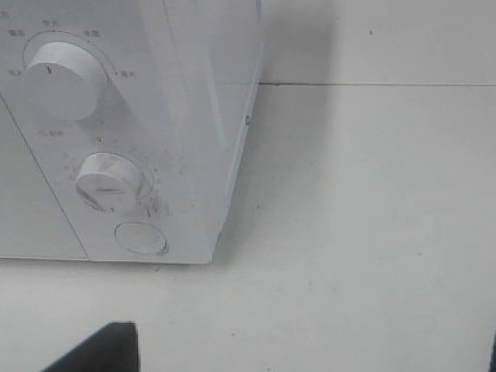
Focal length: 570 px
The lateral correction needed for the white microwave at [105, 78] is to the left.
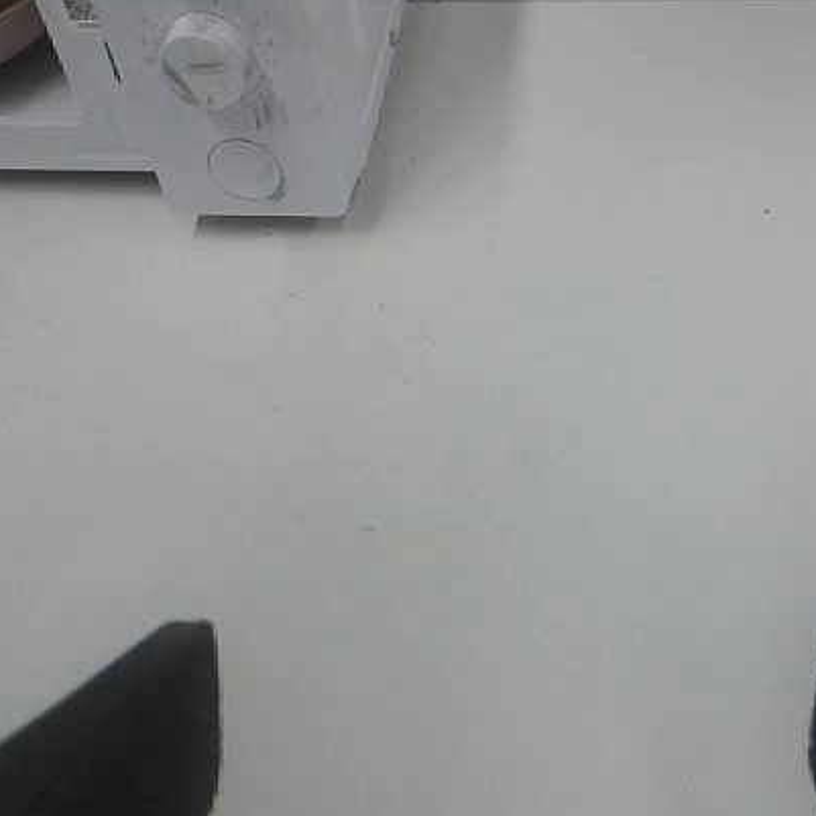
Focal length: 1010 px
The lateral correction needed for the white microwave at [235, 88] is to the left.
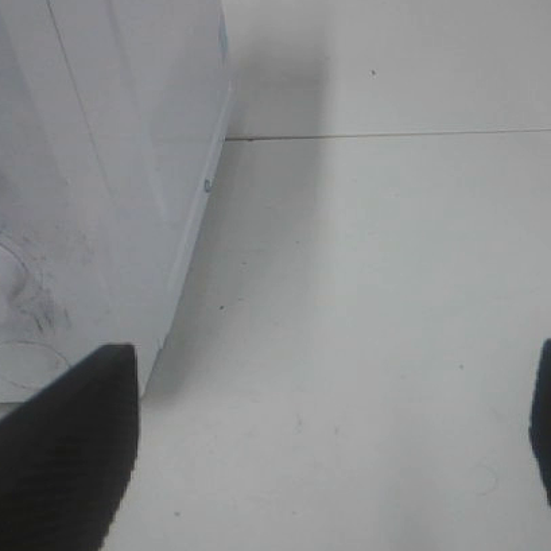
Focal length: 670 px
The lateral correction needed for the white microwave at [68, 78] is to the left.
